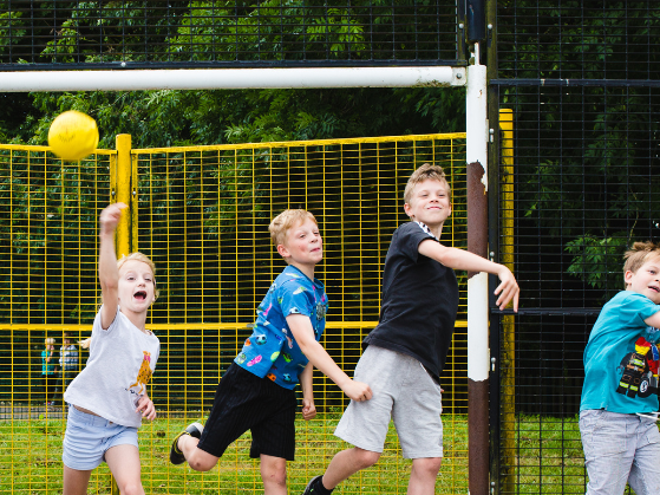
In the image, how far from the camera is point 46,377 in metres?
6.45

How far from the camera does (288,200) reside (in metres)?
6.51

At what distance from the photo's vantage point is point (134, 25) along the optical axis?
563cm

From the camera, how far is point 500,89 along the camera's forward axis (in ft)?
18.2

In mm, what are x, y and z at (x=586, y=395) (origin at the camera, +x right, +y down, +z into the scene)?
(1170, 679, 4619)

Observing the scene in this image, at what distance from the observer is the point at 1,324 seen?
6.36 metres

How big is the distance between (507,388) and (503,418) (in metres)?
0.17

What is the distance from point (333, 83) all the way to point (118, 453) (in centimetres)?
235

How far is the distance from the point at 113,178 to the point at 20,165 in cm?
64

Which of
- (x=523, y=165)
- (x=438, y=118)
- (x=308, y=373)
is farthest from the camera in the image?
(x=438, y=118)

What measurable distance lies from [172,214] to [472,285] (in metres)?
5.98

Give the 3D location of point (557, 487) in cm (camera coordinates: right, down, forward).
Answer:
(152, 161, 670)

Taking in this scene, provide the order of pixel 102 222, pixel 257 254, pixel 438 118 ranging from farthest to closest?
pixel 438 118
pixel 257 254
pixel 102 222

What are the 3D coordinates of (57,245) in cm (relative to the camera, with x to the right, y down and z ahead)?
(-205, -2, 729)

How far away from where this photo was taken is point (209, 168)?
7381mm

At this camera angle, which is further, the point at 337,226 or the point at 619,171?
the point at 619,171

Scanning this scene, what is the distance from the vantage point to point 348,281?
668cm

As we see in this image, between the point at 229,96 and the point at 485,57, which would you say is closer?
the point at 485,57

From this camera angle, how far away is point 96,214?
22.4 feet

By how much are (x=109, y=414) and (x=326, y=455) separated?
248 cm

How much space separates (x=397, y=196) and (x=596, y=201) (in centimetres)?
211

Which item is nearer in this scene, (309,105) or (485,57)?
(485,57)

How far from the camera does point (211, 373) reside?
663 centimetres
